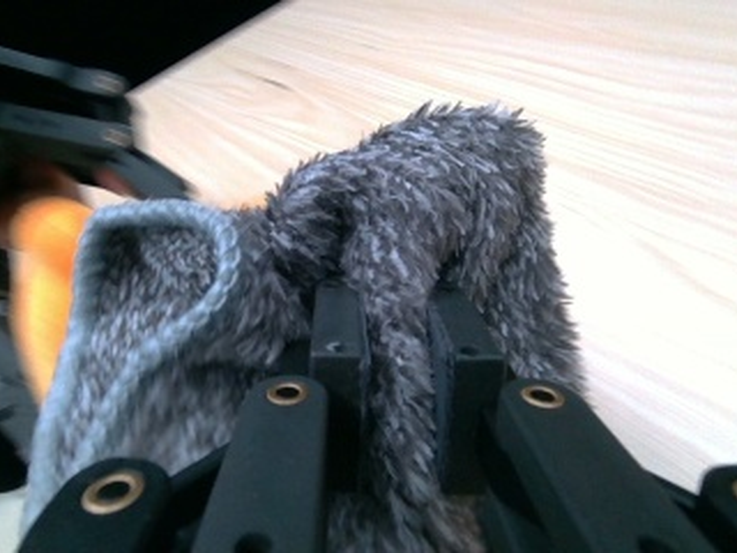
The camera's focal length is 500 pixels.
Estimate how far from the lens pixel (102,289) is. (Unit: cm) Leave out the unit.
9.2
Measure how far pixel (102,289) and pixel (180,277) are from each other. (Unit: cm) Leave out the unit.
1.6
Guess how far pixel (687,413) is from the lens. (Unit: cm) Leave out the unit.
17.4
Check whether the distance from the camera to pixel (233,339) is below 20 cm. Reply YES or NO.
YES
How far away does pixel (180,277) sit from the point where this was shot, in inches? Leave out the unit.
3.6
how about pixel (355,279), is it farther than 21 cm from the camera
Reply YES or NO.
NO
